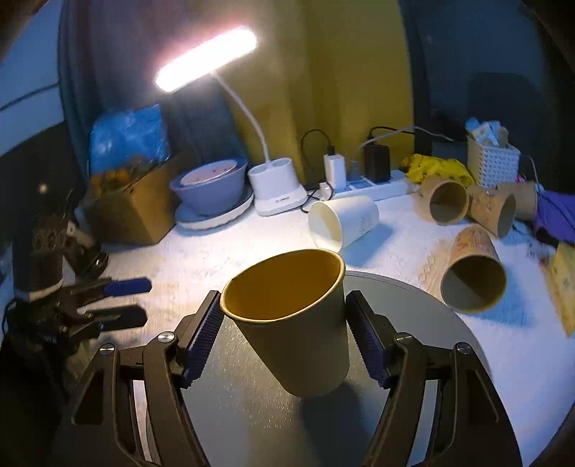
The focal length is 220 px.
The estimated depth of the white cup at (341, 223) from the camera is 25 cm.
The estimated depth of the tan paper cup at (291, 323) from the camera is 8 cm.
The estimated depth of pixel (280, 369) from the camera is 10 cm.
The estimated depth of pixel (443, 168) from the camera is 31 cm.
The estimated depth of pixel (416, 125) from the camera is 34 cm.
